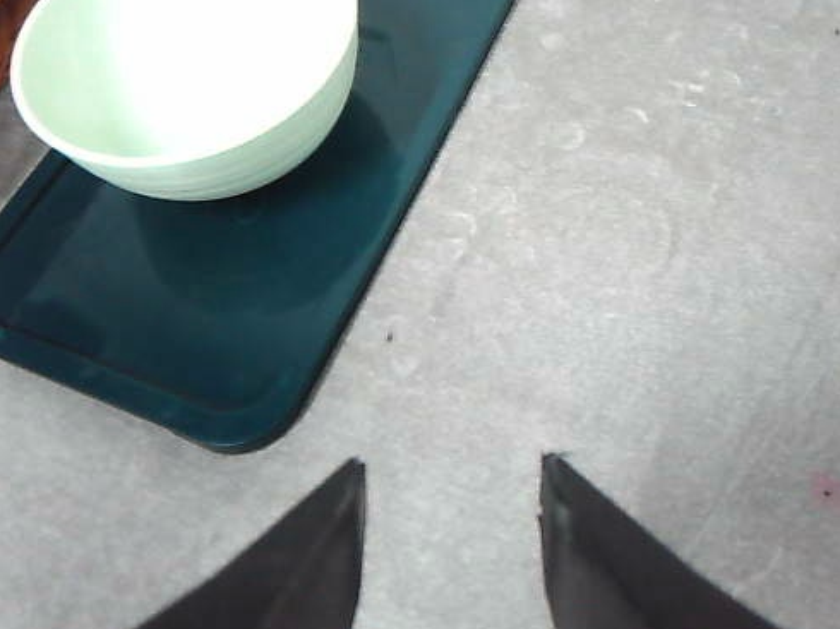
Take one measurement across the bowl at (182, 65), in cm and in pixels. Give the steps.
Actual span: about 12.9 cm
Opposite edges: (12, 54), (355, 54)
Span in the image = 355 - 12 = 343 px
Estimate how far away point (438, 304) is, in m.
0.298
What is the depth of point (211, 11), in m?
0.340
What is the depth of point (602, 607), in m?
0.087
